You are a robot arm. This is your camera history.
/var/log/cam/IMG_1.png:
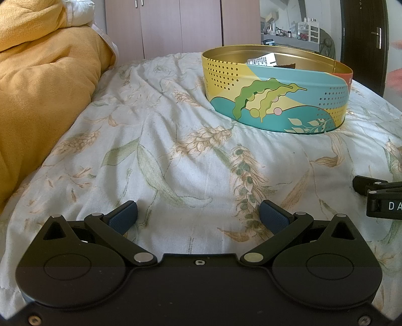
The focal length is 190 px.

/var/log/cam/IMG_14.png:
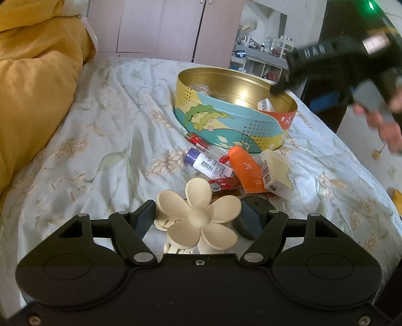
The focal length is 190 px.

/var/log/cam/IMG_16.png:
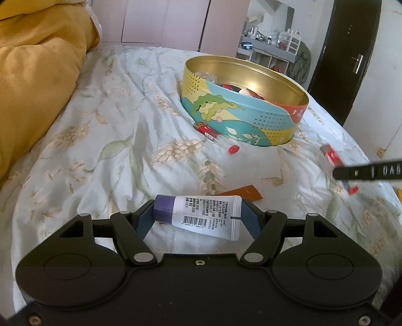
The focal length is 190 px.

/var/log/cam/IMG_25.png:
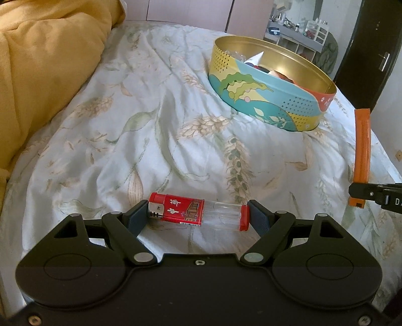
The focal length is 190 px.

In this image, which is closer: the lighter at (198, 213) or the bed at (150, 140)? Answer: the lighter
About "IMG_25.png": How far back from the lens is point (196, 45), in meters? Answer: ~0.456 m
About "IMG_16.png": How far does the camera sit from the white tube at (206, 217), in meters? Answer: ~0.135 m
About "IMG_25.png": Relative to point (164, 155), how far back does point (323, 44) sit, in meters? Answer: ~1.475 m
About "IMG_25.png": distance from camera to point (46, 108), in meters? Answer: ~0.187 m
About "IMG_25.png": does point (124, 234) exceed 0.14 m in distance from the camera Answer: no
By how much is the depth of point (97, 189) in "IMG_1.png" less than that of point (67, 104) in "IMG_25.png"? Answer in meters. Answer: 0.077 m
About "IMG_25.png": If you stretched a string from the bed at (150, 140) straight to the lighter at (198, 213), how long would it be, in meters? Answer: ~0.105 m
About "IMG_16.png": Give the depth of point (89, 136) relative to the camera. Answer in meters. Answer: ~0.227 m
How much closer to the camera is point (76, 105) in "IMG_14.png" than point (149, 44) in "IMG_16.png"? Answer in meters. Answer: 1.263 m
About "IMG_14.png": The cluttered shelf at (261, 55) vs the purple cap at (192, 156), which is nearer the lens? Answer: the purple cap
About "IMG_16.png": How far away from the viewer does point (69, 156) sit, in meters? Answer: ~0.191 m
